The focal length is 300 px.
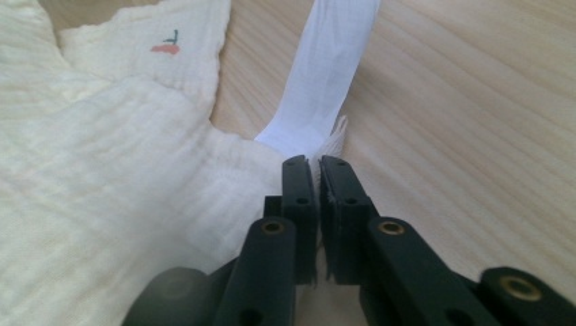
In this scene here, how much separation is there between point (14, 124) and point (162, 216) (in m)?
0.11

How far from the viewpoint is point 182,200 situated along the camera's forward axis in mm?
100

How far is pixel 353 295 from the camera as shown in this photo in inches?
3.82

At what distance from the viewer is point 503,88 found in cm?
12.3

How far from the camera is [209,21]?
0.583 ft

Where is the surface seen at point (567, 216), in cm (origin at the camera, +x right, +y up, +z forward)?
(9.2, -1.8, 9.7)

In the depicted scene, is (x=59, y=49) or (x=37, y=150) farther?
(x=59, y=49)

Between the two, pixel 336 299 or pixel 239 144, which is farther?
pixel 239 144

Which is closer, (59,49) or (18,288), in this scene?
(18,288)

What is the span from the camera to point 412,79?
0.436ft

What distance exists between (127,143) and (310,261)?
89mm

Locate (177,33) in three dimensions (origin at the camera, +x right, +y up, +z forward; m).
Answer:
(-0.067, 0.078, 0.178)

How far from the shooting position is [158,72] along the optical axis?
0.537 feet

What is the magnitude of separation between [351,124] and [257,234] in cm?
7.7

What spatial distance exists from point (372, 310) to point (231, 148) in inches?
3.41

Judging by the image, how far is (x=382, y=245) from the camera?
0.199 ft

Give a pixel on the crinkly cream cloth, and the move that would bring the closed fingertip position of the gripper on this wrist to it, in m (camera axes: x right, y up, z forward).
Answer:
(87,204), offset (-0.078, -0.008, -0.011)

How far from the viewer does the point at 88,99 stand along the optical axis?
0.14 metres
